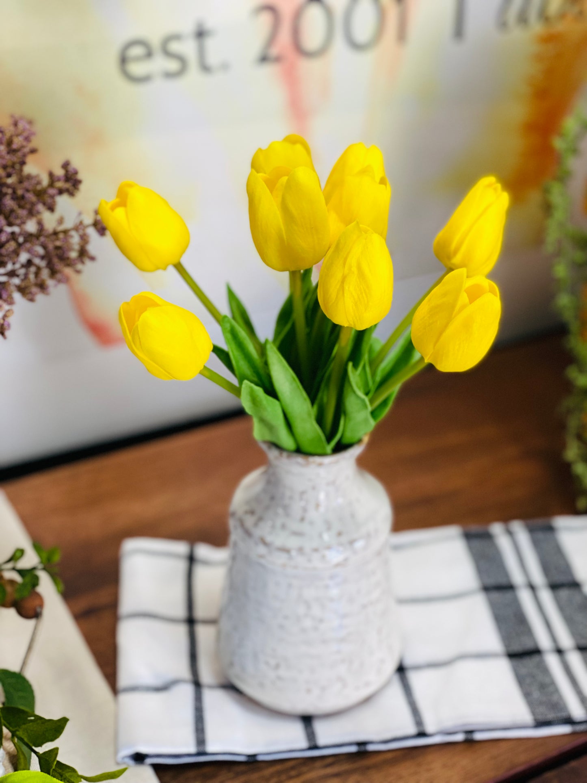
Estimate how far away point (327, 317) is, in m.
0.397
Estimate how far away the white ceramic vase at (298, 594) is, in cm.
49.2
